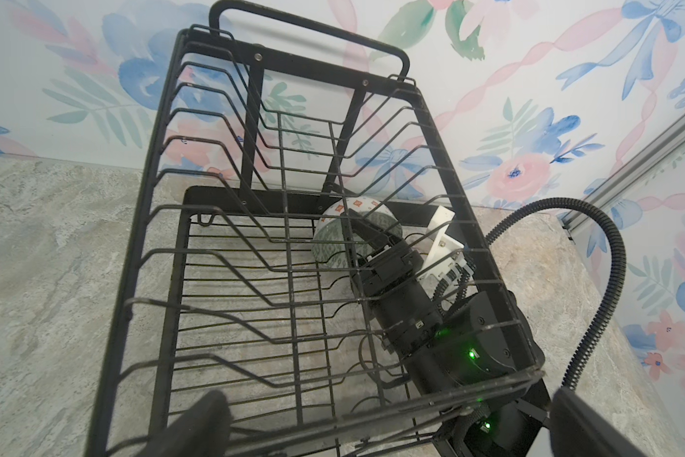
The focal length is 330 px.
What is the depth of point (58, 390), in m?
0.29
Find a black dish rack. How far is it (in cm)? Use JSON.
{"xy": [241, 319], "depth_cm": 38.4}
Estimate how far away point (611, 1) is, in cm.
42.1
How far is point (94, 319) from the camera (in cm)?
33.0
